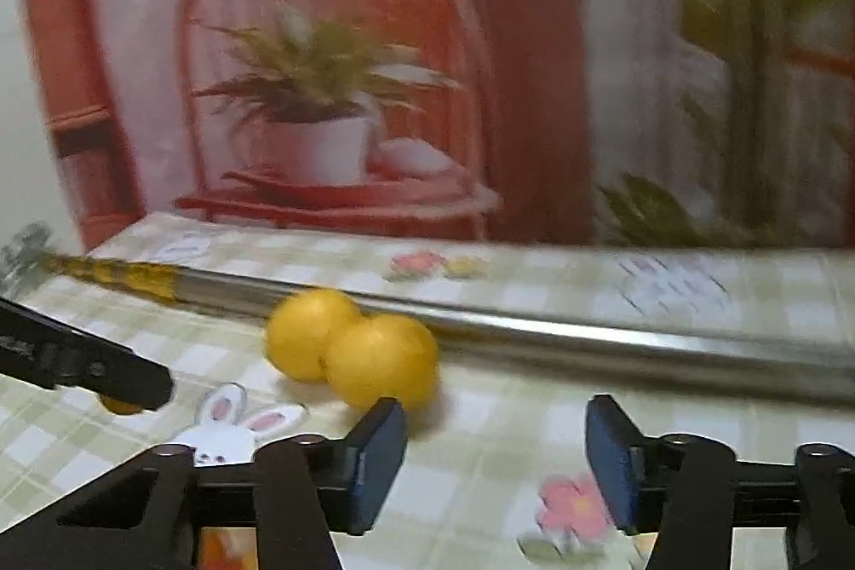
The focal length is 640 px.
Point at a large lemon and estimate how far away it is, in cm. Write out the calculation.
Location: (304, 325)
Edges: (281, 372), (332, 289)
Size in the image = √((332 − 281)² + (372 − 289)²) = 97 px
Physical size ≈ 5.8 cm
Distance from the camera = focal length × physical size ÷ size in the image = 640 × 5.8 ÷ 97 = 38.3 cm
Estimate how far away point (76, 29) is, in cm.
73.3
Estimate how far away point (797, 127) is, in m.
0.595
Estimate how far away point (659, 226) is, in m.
0.691
